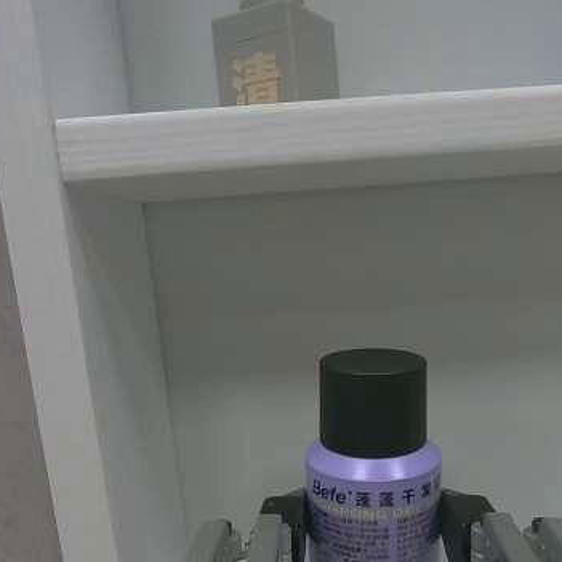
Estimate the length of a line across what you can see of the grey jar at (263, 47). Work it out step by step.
Actual size: about 4.3 cm
Endpoints: (215, 51), (334, 43)
Size in the image = sqrt((334 - 215)^2 + (51 - 43)^2) = 119 px
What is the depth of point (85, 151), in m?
0.176
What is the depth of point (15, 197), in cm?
17.6
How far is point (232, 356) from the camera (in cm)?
28.2
